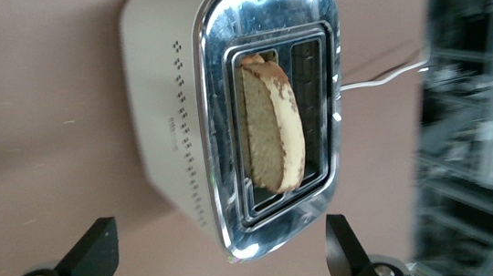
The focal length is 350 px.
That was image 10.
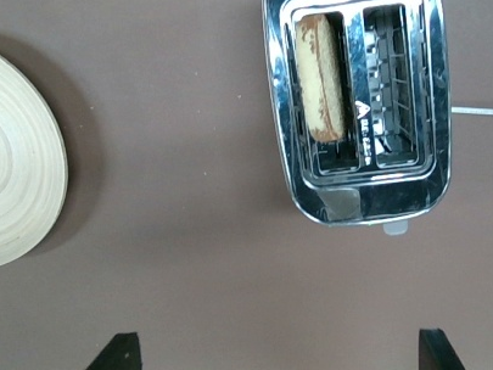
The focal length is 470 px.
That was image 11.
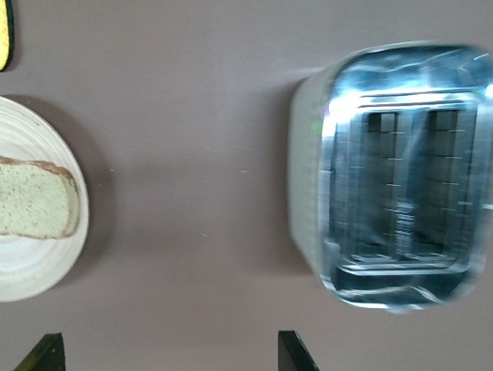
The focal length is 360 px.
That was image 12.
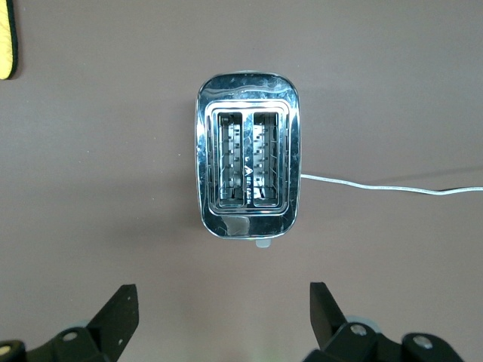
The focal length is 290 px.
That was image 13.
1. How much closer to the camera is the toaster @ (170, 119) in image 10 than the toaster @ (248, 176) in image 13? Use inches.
5.2in
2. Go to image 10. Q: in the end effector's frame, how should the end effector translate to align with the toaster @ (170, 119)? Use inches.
left by 2.1in and up by 0.8in
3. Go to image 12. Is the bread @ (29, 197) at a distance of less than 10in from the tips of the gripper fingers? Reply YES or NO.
NO
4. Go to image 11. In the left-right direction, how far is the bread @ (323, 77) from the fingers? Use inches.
right by 0.9in
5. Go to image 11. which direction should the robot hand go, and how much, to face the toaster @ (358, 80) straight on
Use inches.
right by 2.1in and up by 4.2in
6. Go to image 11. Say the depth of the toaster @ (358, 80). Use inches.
16.1in
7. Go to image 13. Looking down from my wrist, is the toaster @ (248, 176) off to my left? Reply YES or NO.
NO
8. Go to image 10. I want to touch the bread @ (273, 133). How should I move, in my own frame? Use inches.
right by 1.2in, up by 0.8in and forward by 3.6in
